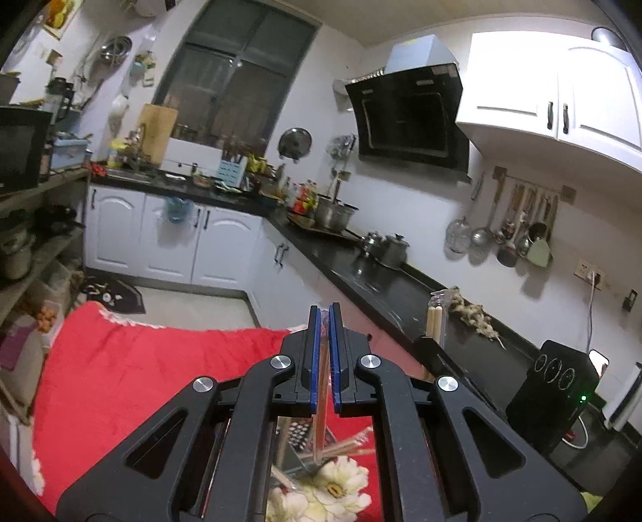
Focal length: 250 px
The camera sees point (302, 186) at a depth of 1904 millimetres.
Point (513, 119) sits 577 millimetres from the camera.
The estimated distance from point (447, 262) to point (302, 186) is 1248 millimetres.
When point (369, 137) and point (463, 145) are compared by camera distance, the farther is point (369, 137).
Point (121, 257) is at a depth of 1261 millimetres.
